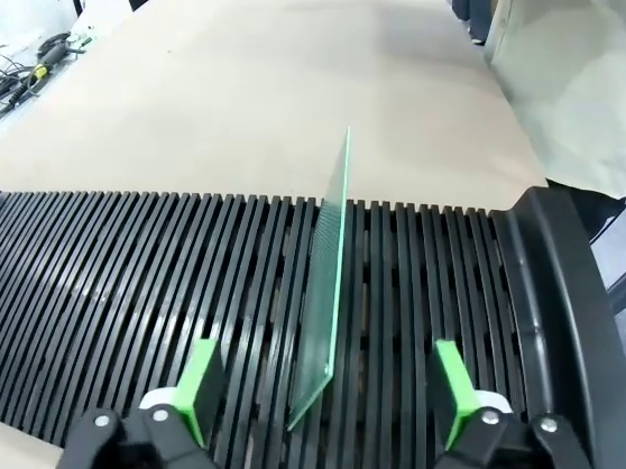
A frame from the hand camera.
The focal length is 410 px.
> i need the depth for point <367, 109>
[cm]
36.3cm from the camera.
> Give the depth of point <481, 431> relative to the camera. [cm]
I'd say 8.6cm.
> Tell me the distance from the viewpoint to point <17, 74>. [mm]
Roughly 835mm from the viewpoint.
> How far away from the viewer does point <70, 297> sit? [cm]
The depth is 21.8cm.
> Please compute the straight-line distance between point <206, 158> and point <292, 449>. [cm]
Somewhere around 24.0cm.
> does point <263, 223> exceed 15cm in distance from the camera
yes
